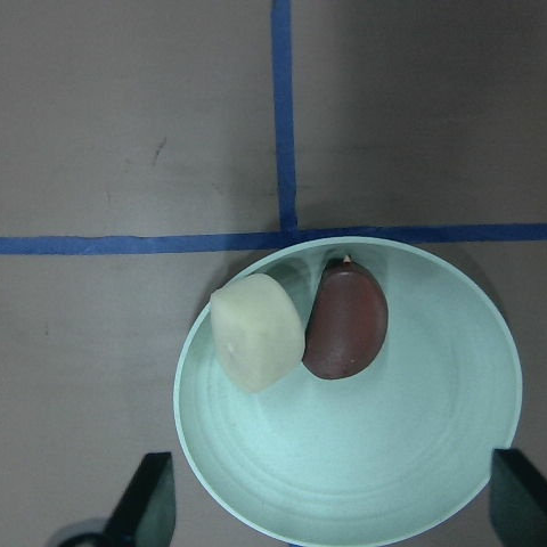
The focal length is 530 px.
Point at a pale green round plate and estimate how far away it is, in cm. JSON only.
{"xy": [367, 458], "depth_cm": 34.0}
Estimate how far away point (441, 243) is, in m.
0.306
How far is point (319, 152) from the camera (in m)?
0.291
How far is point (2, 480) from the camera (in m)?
0.346
